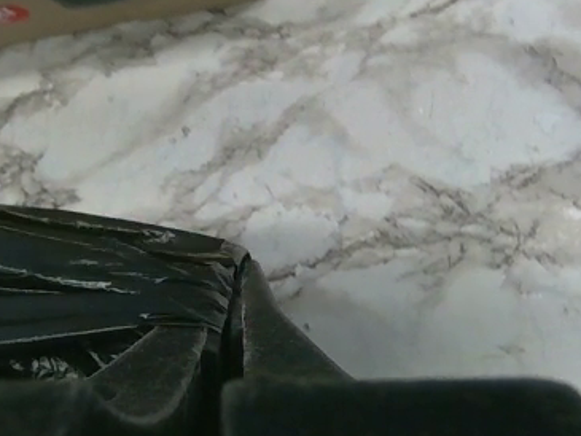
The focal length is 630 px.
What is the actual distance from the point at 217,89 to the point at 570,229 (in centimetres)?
25.2

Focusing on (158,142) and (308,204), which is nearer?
(308,204)

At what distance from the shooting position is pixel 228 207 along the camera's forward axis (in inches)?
17.29

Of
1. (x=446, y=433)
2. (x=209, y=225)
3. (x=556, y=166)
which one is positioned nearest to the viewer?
(x=446, y=433)

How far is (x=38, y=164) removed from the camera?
503 millimetres

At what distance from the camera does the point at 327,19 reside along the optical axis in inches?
16.76

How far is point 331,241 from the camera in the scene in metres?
0.41

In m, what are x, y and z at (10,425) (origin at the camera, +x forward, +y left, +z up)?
(0.032, 0.015, -0.011)

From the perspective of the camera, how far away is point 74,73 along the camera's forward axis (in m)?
0.50

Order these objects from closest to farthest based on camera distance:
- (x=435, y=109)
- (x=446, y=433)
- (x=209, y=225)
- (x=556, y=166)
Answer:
(x=446, y=433) < (x=556, y=166) < (x=435, y=109) < (x=209, y=225)

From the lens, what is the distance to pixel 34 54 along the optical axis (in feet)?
1.69

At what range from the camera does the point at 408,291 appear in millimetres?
391

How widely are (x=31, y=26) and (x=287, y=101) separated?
0.22 m

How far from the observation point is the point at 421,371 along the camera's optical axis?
0.38 metres

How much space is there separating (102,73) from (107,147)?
0.200ft

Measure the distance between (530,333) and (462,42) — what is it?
18.1 centimetres

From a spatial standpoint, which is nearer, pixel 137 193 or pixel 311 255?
pixel 311 255

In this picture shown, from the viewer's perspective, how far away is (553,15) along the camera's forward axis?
37.5cm

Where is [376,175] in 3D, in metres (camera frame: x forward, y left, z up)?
(0.405, -0.055, 0.027)

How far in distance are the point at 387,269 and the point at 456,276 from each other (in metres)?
0.04

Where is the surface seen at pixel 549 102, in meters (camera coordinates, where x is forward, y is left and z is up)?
(0.372, -0.153, 0.068)

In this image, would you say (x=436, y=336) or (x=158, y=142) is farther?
(x=158, y=142)

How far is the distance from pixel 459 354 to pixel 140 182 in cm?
25.4
